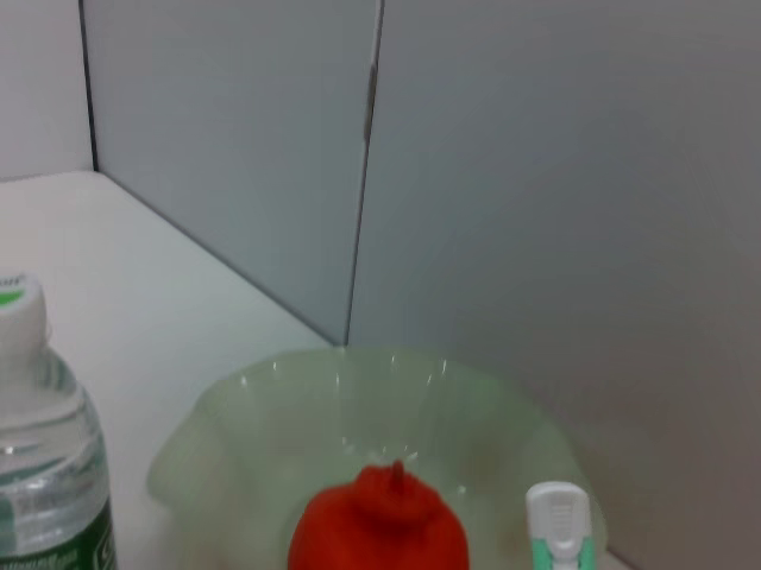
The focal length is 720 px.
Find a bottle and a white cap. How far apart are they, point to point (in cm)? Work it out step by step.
Bottle: pixel (54, 472), depth ≈ 26.7 cm
White cap: pixel (21, 302), depth ≈ 23.4 cm
Difference across the image ≈ 6.4 cm
Depth difference = 26.7 - 23.4 = 3.3 cm
Total distance = sqrt(difference across the image^2 + depth difference^2) = sqrt(6.4^2 + 3.3^2) = 7.2 cm
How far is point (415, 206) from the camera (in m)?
0.442
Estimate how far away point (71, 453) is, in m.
0.269
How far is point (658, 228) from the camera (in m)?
0.333
